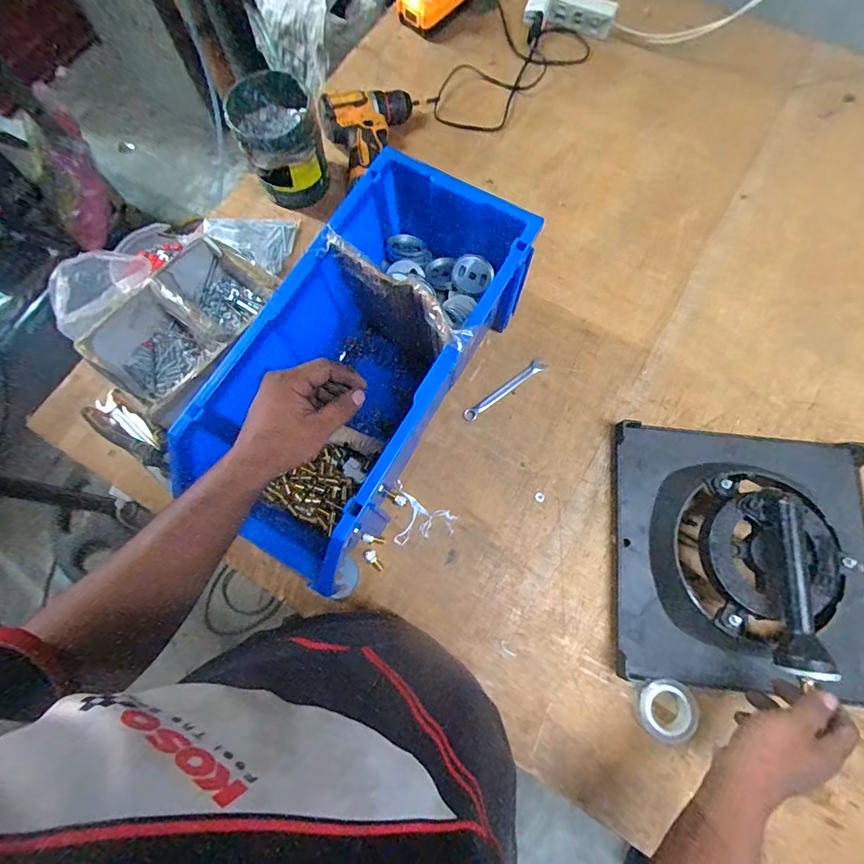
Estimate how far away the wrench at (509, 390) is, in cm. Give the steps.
Opposite edges: (464, 419), (543, 362)
Physical size across the line of sight ≈ 13.3 cm
Size in pixels = √((543 − 464)² + (419 − 362)²) = 97 px
Focal length ≈ 460 px
Depth = focal length × physical size / size in pixels = 460 × 13.3 / 97 = 63.1 cm
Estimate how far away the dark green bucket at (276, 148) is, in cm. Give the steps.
Opposite edges: (247, 75), (320, 200)
Physical size across the line of sight ≈ 21.2 cm
Size in pixels = √((320 − 247)² + (200 − 75)²) = 145 px
Depth = focal length × physical size / size in pixels = 460 × 21.2 / 145 = 67.3 cm
